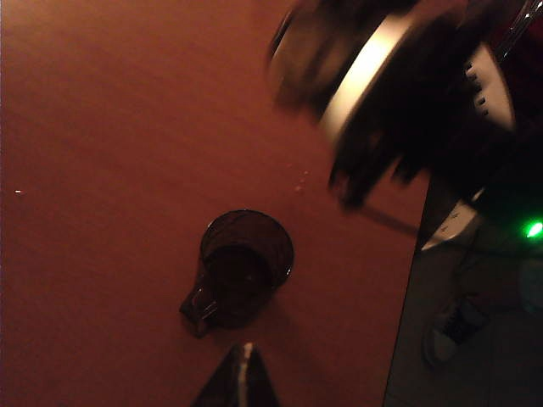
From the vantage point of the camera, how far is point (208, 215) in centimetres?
43.8

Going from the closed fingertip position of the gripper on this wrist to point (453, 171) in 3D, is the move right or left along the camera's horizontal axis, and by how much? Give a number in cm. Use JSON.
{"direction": "right", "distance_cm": 12.6}

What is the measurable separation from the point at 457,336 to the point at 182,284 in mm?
1121

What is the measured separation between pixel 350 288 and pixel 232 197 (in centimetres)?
17.4

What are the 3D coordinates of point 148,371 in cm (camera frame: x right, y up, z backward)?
(-11.3, -14.5, -33.6)

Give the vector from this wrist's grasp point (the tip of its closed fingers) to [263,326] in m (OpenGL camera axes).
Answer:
(-0.006, -0.083, -0.289)

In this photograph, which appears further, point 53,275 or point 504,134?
point 53,275

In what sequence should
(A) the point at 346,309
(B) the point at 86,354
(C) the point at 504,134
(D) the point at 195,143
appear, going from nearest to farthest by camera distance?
(C) the point at 504,134
(B) the point at 86,354
(A) the point at 346,309
(D) the point at 195,143

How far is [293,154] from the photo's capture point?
1.725ft

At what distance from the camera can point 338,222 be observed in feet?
1.575

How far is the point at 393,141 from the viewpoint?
262mm

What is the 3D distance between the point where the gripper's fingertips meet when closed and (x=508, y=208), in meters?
0.222

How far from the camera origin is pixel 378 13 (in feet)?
0.742

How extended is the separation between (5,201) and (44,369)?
0.176m

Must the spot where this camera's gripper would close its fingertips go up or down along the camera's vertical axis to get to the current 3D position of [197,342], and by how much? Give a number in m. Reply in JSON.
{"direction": "down", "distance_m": 0.090}

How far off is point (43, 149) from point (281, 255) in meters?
0.302

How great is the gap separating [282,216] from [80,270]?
8.71 inches

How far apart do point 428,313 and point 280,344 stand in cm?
107.0

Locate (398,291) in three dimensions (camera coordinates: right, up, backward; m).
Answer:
(0.138, -0.100, -0.446)

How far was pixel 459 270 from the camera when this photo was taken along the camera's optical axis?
1.428 m

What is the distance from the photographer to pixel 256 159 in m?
0.504

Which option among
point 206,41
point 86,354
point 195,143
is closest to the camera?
point 86,354

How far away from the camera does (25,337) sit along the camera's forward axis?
326 millimetres

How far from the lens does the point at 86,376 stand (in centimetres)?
32.2

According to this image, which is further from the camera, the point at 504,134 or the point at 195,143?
the point at 195,143

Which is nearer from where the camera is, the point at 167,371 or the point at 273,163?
the point at 167,371

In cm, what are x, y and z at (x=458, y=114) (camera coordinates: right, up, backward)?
(11.7, 5.8, -25.1)
